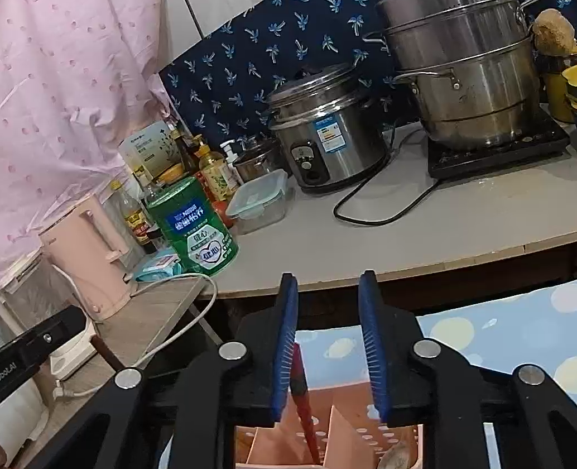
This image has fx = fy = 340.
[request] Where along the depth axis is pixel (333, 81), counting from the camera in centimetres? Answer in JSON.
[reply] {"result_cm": 68.9}
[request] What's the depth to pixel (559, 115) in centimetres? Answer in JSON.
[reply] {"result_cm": 55.5}
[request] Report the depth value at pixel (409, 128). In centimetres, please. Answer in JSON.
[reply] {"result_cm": 94.9}
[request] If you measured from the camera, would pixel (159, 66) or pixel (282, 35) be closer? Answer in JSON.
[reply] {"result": "pixel (282, 35)"}
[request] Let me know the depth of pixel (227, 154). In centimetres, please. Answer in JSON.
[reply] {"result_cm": 109.8}
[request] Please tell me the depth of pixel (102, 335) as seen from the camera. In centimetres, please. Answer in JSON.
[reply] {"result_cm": 63.3}
